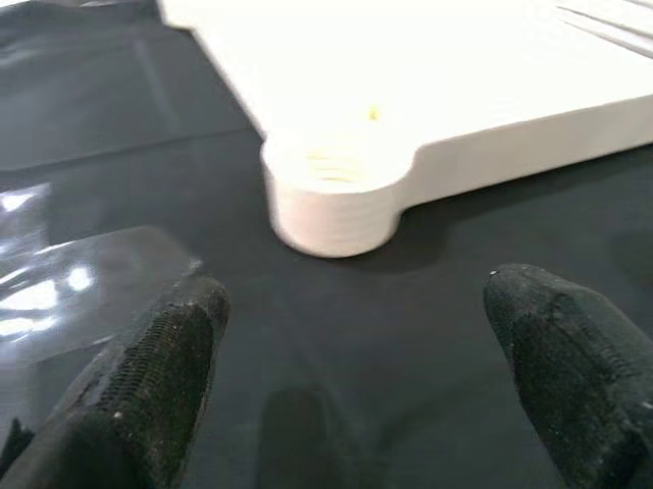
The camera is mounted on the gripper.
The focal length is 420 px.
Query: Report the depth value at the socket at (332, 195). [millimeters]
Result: 155
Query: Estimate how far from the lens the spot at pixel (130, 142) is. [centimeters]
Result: 24.3
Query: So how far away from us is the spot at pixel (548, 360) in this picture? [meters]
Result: 0.075
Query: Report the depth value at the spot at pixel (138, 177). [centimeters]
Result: 22.1
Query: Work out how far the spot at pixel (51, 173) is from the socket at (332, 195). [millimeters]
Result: 163
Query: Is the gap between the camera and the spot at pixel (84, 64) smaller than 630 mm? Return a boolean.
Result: True
